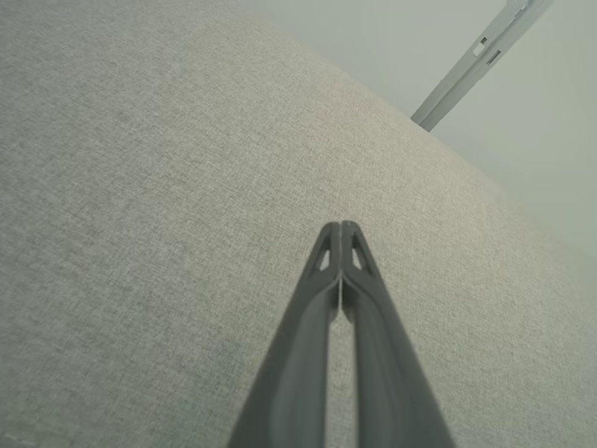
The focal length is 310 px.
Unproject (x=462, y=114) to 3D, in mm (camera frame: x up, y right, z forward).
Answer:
(280, 418, 715)

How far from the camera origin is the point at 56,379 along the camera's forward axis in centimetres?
12.5

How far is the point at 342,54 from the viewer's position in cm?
69.4

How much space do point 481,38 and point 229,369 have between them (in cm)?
77.0

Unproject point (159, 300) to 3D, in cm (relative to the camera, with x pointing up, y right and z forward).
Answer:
(-3.6, -6.5, 15.0)

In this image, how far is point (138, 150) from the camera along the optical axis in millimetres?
183

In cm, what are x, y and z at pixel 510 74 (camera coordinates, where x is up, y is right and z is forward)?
(34.4, 48.7, 62.6)

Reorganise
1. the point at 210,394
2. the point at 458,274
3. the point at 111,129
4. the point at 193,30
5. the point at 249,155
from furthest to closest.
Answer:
the point at 193,30
the point at 458,274
the point at 249,155
the point at 111,129
the point at 210,394

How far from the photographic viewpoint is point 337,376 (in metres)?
0.166

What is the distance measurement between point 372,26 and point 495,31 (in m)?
0.263

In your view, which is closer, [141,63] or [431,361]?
[431,361]

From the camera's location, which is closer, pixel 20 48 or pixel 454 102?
pixel 20 48

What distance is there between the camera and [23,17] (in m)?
0.204

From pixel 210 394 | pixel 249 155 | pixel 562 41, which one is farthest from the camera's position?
pixel 562 41

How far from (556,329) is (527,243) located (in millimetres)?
117

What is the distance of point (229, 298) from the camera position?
6.41 inches

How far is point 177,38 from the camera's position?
0.264 m

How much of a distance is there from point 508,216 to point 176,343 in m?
0.408

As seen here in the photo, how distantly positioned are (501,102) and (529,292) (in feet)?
1.947

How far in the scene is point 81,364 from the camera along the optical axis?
0.427 ft

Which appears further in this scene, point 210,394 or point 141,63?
point 141,63

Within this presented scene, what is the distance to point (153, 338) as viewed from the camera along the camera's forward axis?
0.143m

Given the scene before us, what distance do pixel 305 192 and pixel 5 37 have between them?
209mm
